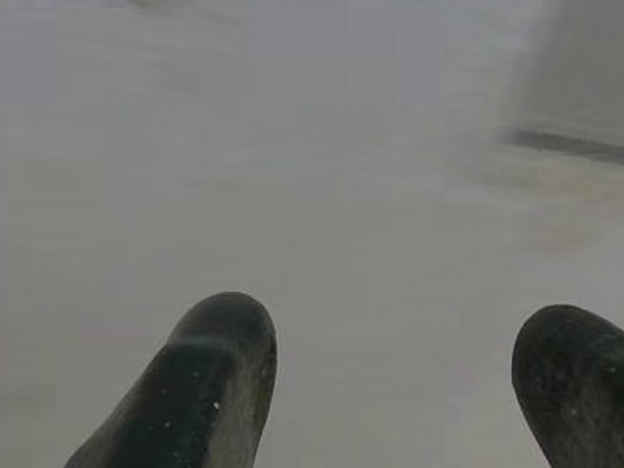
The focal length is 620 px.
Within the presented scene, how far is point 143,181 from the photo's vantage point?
0.761 ft

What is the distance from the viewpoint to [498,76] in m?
0.24

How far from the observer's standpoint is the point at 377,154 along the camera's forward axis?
24.3 cm

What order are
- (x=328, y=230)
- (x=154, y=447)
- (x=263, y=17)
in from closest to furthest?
(x=154, y=447) → (x=263, y=17) → (x=328, y=230)

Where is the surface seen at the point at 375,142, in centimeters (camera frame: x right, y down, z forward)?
(2.5, -3.5, 24.0)

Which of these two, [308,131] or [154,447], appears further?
[308,131]

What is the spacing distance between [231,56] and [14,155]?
0.268ft

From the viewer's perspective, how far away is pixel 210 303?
0.09m

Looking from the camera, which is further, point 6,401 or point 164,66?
point 6,401

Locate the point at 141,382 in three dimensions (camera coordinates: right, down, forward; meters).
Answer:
(-0.019, 0.017, 0.070)

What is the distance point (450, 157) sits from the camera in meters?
0.25

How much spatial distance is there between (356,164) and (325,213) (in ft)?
0.08

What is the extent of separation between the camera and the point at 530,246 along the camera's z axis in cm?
27.6

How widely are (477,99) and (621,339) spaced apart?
6.84 inches

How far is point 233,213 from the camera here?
244 mm

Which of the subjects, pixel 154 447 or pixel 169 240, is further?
pixel 169 240

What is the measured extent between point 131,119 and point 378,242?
0.11 meters

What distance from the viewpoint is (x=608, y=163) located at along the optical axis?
26.2 centimetres

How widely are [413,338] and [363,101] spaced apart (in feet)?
0.38

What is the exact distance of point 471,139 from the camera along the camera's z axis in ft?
0.81

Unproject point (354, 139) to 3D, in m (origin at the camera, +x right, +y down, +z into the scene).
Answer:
(0.016, -0.036, 0.239)

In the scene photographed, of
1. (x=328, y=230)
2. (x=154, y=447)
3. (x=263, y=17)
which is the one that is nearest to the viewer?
(x=154, y=447)

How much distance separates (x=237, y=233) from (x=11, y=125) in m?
0.09
